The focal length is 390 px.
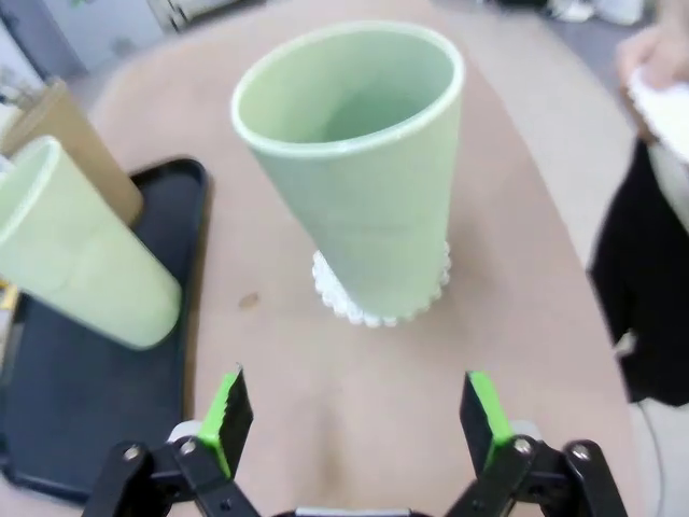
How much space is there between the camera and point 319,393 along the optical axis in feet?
0.773

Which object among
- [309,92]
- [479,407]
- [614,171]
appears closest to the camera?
[479,407]

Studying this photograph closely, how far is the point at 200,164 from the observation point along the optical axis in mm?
354

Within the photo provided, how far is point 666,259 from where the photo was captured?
0.327 meters

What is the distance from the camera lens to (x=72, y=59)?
3.222 metres

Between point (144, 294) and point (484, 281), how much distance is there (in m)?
0.230

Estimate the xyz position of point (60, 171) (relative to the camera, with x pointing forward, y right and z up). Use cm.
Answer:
(16.2, -15.2, 5.3)

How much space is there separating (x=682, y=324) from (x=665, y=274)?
0.204ft

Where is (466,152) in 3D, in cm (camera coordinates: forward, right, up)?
(30.5, 10.0, 10.0)

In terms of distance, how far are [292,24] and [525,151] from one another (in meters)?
0.425

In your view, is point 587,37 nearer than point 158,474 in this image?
No

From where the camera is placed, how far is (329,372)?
241 millimetres

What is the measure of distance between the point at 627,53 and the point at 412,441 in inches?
11.61

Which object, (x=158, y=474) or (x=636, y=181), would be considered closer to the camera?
(x=158, y=474)

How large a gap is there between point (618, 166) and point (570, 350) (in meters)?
1.493

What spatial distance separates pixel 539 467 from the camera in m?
0.083

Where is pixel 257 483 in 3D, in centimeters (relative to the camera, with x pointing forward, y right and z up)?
(21.4, -5.5, -13.1)

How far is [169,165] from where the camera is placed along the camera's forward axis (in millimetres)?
374

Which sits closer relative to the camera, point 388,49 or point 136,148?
point 388,49

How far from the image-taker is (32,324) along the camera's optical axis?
323 millimetres

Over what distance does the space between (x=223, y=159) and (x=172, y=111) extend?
0.171 meters

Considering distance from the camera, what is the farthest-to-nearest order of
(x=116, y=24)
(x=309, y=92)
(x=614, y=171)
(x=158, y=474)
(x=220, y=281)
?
(x=116, y=24) → (x=614, y=171) → (x=220, y=281) → (x=309, y=92) → (x=158, y=474)

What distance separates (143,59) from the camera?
611mm
